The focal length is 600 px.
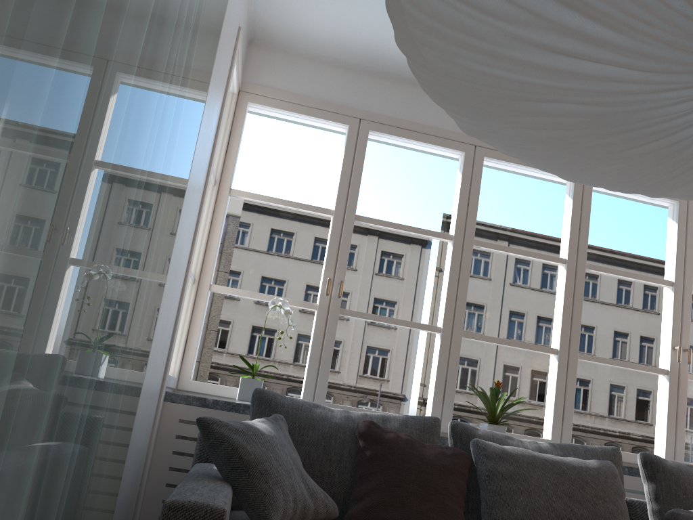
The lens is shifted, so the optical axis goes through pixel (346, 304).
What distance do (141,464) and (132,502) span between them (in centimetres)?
15

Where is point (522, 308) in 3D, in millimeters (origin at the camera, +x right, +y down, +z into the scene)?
(15391, 295, 52248)

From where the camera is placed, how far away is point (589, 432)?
47992mm

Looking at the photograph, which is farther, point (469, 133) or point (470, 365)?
point (470, 365)

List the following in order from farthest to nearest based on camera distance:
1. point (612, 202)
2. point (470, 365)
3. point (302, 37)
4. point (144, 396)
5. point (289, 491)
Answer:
point (470, 365) → point (612, 202) → point (302, 37) → point (144, 396) → point (289, 491)

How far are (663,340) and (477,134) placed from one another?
32640 mm

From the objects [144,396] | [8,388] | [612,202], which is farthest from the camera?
[612,202]

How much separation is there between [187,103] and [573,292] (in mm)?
2442

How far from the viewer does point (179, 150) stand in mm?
1906

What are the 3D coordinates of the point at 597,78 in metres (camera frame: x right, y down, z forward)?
(0.44, -0.39, 1.04)

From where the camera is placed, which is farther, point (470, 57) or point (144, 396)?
point (144, 396)

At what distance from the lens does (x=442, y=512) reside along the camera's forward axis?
7.20 ft

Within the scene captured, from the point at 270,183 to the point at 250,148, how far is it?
6.69 feet

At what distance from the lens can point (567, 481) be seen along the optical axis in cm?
240

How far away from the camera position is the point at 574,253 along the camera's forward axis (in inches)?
137

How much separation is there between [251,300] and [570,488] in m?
59.1

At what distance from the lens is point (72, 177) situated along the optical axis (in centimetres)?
101

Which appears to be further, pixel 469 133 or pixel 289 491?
pixel 289 491

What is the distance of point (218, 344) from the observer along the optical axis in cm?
5998

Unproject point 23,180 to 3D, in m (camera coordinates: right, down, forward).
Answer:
(-0.44, -0.17, 0.82)

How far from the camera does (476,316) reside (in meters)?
53.5

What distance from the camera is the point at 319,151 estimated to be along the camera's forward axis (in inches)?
1176

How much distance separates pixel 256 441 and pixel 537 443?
133 centimetres
